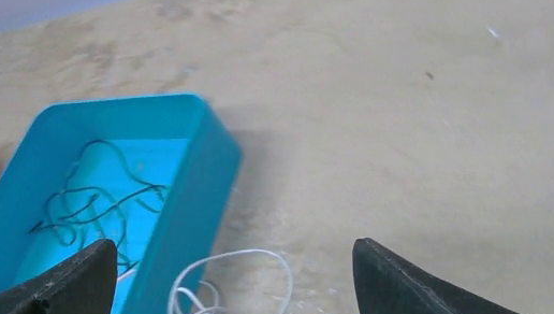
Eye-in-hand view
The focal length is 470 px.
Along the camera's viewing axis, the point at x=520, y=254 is 25 centimetres out.
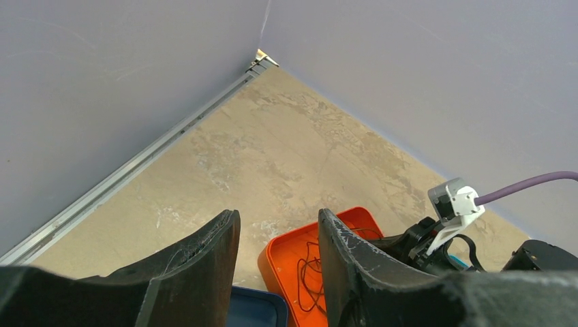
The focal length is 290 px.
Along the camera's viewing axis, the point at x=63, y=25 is 28 centimetres out.
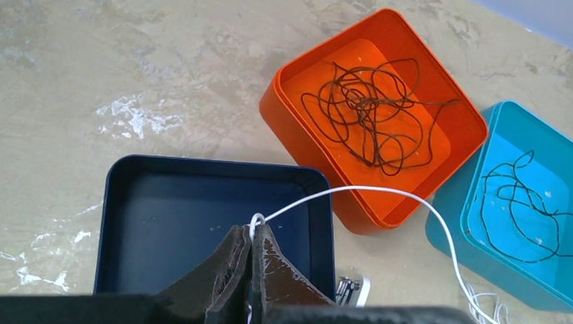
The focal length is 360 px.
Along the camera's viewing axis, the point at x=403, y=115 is 44 centimetres out.
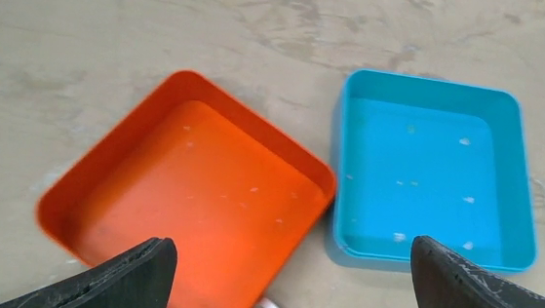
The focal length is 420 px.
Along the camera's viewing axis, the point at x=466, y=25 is 51 centimetres out.
